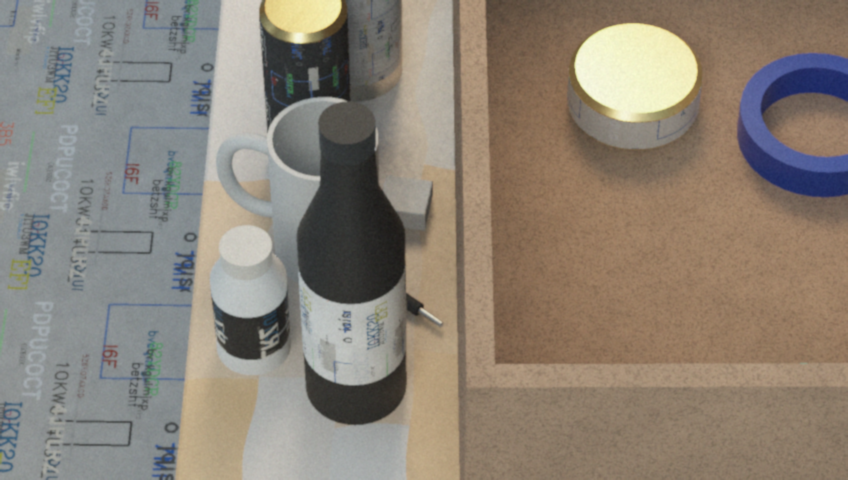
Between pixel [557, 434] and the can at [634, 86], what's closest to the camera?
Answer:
pixel [557, 434]
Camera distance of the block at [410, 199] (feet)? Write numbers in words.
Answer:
five feet
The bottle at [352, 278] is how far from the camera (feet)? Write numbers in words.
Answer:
five feet
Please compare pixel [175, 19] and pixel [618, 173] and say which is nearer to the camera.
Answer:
pixel [618, 173]
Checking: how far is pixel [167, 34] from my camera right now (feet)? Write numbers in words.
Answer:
ten feet
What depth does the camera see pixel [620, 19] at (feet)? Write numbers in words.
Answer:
six feet
